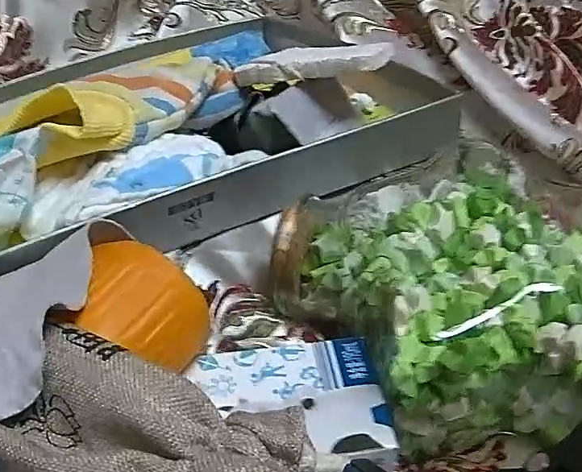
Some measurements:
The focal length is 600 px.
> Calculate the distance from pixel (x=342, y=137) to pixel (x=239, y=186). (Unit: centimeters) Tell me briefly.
Around 6.1 centimetres.
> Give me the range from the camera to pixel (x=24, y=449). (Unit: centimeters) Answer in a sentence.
It's roughly 12.7 centimetres from the lens.
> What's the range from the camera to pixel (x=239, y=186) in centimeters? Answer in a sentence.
The camera is 28.8 centimetres from pixel (x=239, y=186).
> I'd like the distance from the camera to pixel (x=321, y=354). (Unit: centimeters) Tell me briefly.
Somewhere near 21.6 centimetres.
